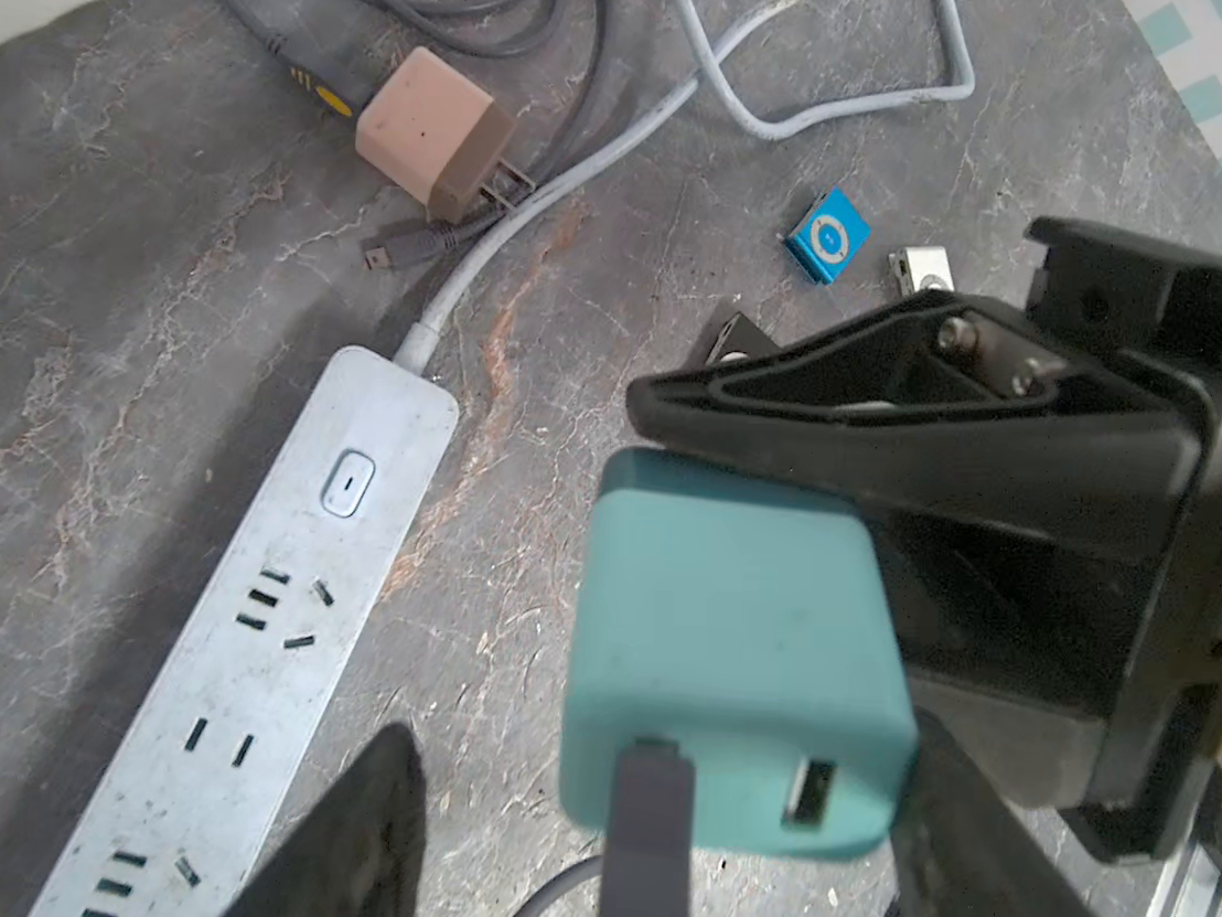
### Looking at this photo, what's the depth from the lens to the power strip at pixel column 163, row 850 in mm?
193

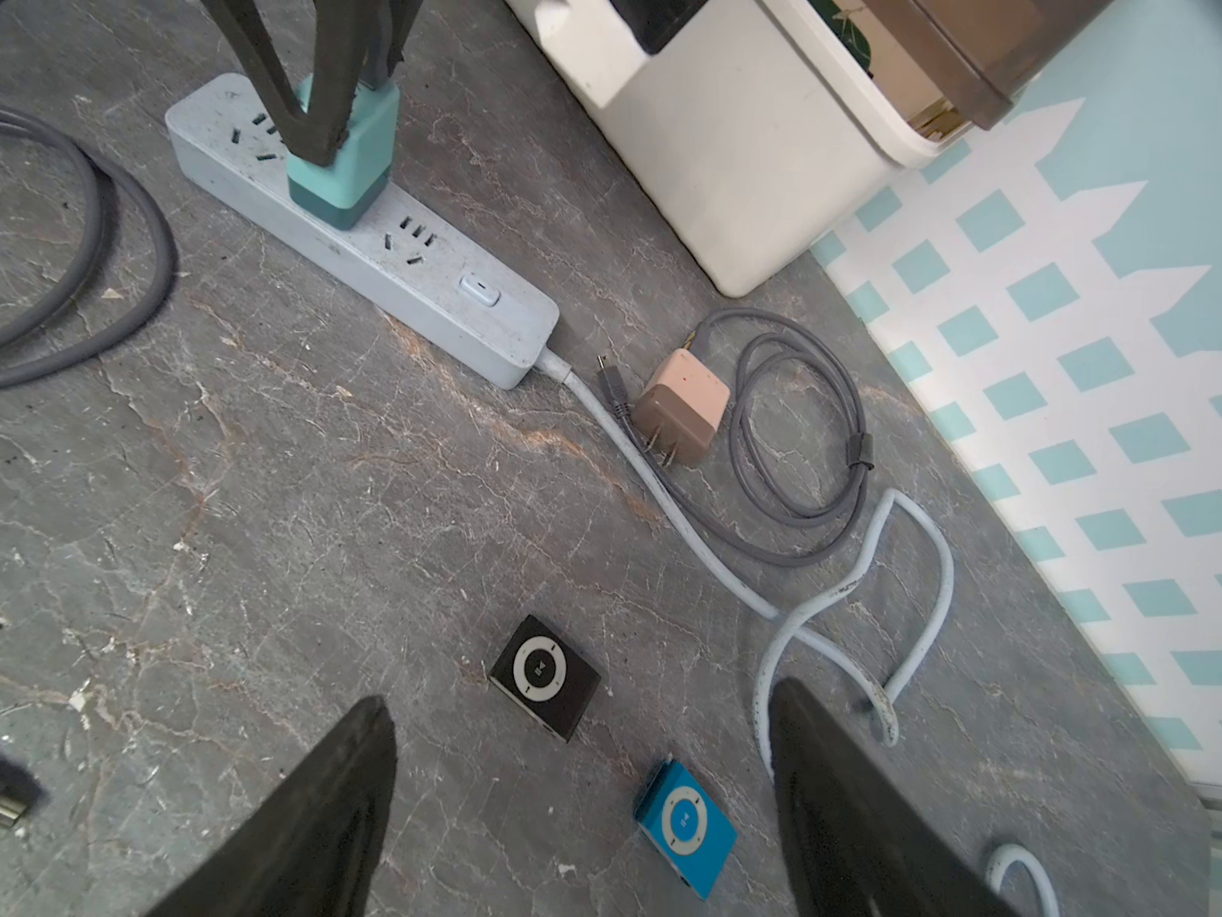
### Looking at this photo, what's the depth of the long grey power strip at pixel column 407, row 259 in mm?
228

